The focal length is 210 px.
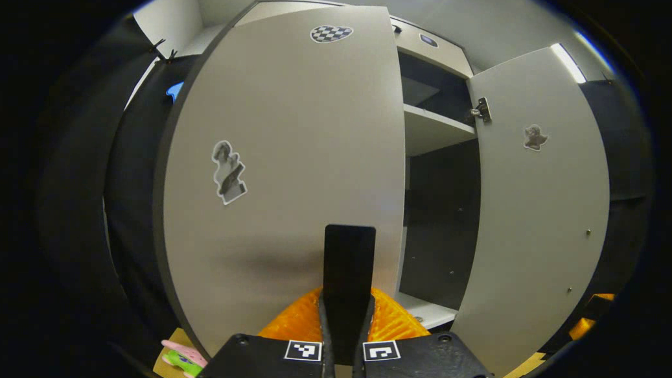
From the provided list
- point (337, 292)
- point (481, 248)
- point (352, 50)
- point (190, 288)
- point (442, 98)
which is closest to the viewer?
point (337, 292)

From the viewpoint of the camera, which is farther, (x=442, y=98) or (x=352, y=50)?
(x=442, y=98)

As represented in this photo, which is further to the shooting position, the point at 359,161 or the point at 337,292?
the point at 359,161

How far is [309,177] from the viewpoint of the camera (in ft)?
0.634

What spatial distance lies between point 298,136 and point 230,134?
0.228ft

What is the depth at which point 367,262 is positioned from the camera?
0.378 ft

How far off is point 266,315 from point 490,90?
499 millimetres

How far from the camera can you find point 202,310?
15.6 cm

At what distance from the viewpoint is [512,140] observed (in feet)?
0.727

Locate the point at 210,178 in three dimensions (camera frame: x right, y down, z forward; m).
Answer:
(-0.123, -0.013, 0.175)

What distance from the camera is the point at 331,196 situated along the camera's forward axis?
19.5 cm

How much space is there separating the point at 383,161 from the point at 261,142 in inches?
4.79

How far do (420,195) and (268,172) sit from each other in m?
0.402

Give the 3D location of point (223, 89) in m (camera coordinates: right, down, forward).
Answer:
(-0.125, -0.124, 0.179)

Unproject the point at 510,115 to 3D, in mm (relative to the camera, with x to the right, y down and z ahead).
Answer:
(270, -138, 219)

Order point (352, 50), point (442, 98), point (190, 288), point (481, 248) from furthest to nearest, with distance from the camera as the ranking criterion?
point (442, 98) > point (481, 248) > point (352, 50) > point (190, 288)

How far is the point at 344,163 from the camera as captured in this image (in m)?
0.197

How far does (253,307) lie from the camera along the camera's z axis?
0.173 m

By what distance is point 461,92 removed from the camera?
1.059 ft

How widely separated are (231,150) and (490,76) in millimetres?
424

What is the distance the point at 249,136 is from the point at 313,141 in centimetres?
6.4

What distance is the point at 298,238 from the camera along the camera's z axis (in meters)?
0.190

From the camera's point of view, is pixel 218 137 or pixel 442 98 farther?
pixel 442 98
